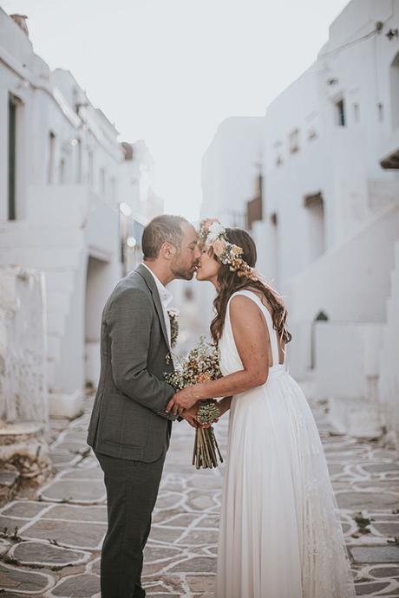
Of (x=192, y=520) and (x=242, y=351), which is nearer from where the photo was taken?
(x=242, y=351)

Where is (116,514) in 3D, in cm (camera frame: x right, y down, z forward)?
(-42, 108, 306)

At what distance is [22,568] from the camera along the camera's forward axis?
14.0 feet

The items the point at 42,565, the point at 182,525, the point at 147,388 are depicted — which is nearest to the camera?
the point at 147,388

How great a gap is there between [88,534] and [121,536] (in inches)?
81.7

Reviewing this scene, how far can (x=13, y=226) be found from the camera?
11.0 metres

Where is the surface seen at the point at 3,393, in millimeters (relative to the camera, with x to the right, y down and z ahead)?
(-2324, 1113, 7207)

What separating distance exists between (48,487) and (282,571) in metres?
3.77

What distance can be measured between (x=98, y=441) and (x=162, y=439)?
12.9 inches

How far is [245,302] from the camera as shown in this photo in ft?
10.3

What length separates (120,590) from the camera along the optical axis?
3074 millimetres

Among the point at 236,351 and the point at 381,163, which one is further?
the point at 381,163

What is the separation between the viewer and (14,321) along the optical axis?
7.83 meters

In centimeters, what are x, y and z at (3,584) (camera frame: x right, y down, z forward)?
(-128, 187, 398)

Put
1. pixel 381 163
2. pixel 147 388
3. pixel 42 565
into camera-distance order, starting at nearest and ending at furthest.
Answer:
pixel 147 388 → pixel 42 565 → pixel 381 163

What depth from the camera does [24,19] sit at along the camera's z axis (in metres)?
10.5

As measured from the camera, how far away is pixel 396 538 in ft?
15.6

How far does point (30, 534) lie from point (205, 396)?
2621mm

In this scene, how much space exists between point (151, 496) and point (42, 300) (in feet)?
19.4

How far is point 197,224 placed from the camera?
3.42 m

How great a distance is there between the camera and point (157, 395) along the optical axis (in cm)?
302

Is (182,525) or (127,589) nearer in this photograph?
(127,589)

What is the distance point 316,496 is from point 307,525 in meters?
0.16
